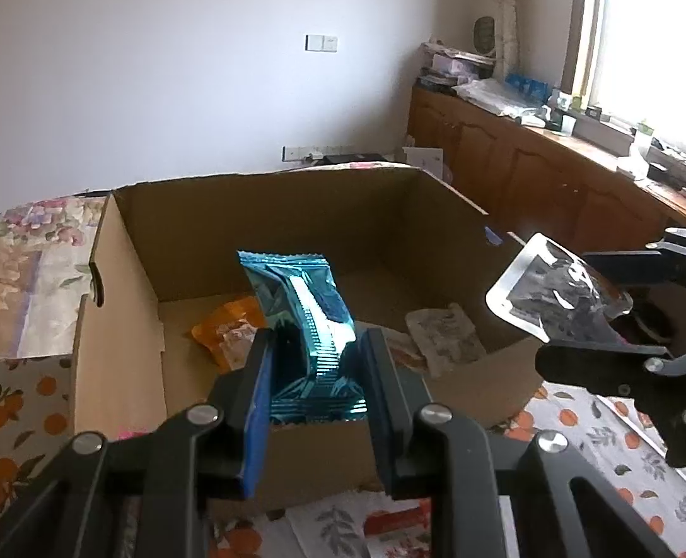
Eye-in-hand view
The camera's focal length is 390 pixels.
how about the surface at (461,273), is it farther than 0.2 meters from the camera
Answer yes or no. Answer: yes
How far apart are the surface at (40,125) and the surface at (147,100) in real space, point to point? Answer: 0.58 meters
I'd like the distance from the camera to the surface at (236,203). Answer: 0.33 meters
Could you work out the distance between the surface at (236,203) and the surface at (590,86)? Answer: 2.00 meters
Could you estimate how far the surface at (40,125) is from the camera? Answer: 1.32 meters
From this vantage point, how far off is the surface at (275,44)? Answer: 1.61 meters
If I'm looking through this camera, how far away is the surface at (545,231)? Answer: 1.47 meters
